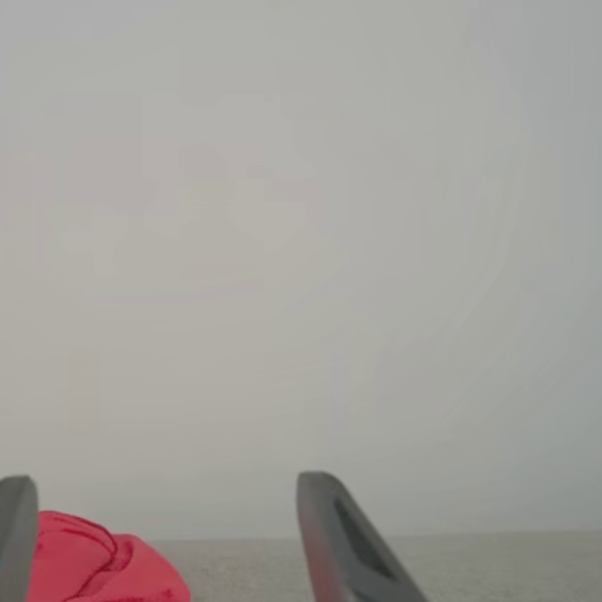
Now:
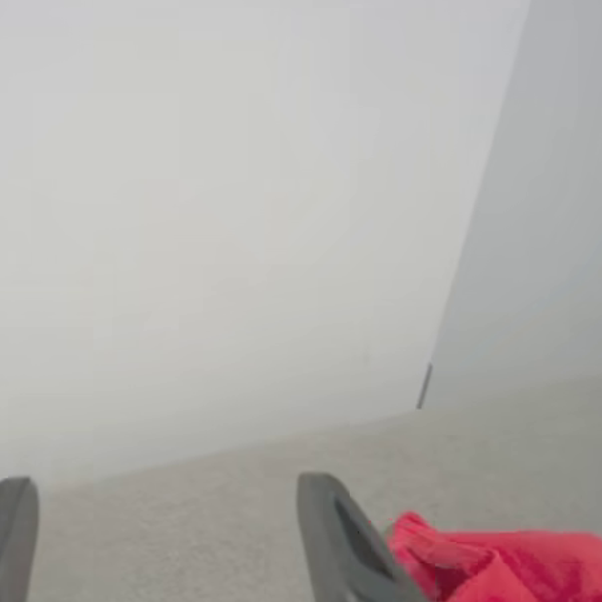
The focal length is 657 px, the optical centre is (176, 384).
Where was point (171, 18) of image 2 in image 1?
[400, 97]
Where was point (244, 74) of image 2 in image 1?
[471, 140]
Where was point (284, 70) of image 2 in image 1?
[511, 135]
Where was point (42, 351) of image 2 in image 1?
[275, 393]
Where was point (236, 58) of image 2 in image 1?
[462, 127]
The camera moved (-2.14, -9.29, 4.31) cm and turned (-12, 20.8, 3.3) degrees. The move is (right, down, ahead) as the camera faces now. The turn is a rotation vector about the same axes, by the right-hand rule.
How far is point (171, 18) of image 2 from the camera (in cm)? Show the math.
Same point in image 1: (400, 97)
Lens distortion: small
With the camera's turn undone = (400, 97) rotated by (12, -20.8, -3.3) degrees = (142, -72)
Disparity in y = -72 - 18 = -90 px
Pixels from centre = -72 - 384 = -456 px
Depth = (focal length * move down - pixels from centre * move ahead) / disparity = (657 * (-9.29) - (-456) * 4.31) / (-90) = (-6103.53 - (-1965.36)) / (-90) = -4138.17 / (-90) = 46.0 cm
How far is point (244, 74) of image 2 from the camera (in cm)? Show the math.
Same point in image 1: (471, 140)
Lens distortion: small
With the camera's turn undone = (471, 140) rotated by (12, -20.8, -3.3) degrees = (212, -13)
Disparity in y = -13 - 74 = -87 px
Pixels from centre = -13 - 384 = -397 px
Depth = (focal length * move down - pixels from centre * move ahead) / disparity = (657 * (-9.29) - (-397) * 4.31) / (-87) = (-6103.53 - (-1711.07)) / (-87) = -4392.46 / (-87) = 50.5 cm
